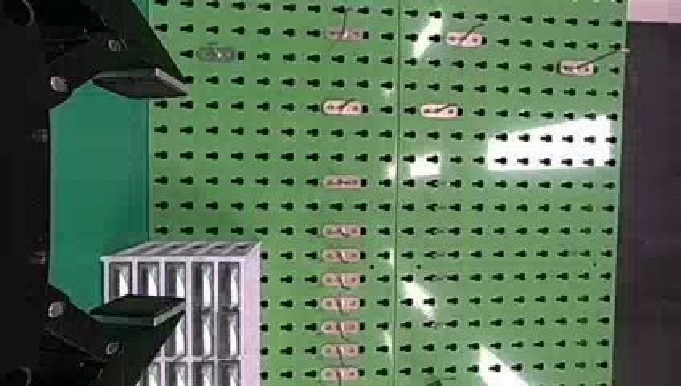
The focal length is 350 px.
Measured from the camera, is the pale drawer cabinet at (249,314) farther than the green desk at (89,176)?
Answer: Yes
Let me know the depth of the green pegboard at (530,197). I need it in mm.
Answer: 734
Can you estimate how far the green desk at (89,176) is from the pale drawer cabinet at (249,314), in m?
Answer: 0.326
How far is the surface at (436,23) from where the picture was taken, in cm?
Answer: 70.7
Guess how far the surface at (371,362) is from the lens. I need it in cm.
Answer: 72.0
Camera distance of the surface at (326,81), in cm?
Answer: 69.5
